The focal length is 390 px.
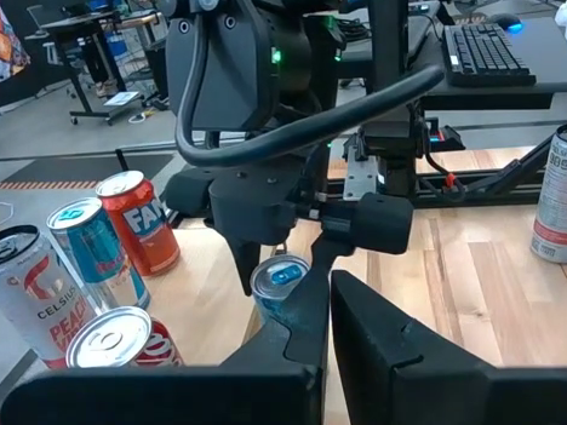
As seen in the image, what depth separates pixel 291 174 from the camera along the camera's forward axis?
0.788 feet

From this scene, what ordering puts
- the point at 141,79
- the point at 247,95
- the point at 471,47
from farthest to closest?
1. the point at 141,79
2. the point at 471,47
3. the point at 247,95

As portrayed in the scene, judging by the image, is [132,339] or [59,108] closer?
[132,339]

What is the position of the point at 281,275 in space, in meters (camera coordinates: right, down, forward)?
(-0.001, 0.053, 0.327)

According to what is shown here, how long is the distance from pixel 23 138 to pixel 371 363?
488.3 centimetres

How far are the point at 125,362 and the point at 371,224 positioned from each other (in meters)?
0.176

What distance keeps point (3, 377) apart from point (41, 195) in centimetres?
166.9

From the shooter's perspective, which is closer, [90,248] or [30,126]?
[90,248]

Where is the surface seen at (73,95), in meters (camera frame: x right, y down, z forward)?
(-2.721, -1.521, 5.126)

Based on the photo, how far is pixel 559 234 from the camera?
0.431 m

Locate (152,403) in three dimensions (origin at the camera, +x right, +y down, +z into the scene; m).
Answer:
(-0.012, 0.017, 0.035)

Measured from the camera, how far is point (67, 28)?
3.577 metres

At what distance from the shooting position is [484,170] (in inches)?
24.33

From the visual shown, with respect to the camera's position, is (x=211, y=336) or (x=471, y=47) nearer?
(x=211, y=336)

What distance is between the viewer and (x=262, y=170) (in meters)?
0.249

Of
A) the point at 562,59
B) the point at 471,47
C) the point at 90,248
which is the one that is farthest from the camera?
the point at 471,47

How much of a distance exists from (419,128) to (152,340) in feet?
1.435

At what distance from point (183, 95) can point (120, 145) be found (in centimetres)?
356.9

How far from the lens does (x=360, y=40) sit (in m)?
0.909

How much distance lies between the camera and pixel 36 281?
311mm

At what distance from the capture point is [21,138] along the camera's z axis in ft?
13.395

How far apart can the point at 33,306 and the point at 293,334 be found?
1.065 feet

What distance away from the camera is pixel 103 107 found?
13.767 ft
